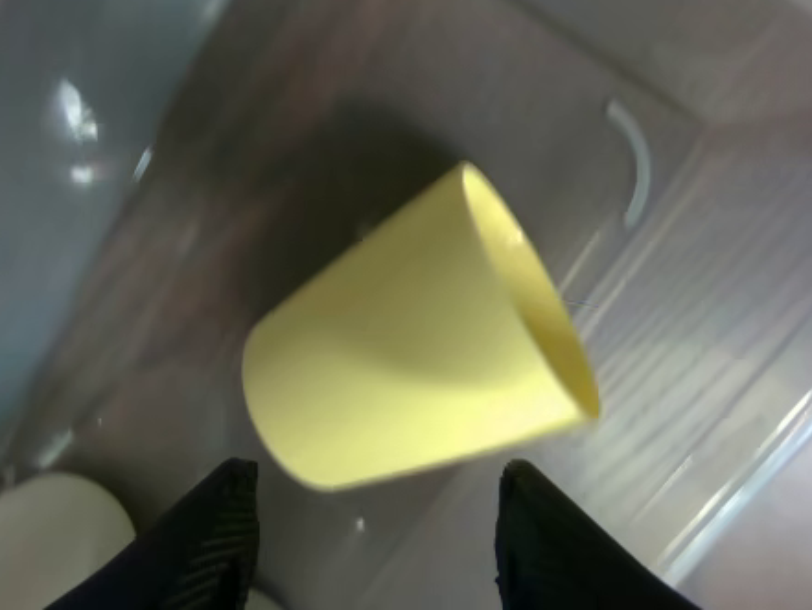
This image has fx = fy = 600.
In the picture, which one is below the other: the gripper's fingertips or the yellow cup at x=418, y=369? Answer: the gripper's fingertips
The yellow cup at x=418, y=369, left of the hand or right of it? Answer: right
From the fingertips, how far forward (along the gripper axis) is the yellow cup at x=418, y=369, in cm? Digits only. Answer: 4.5
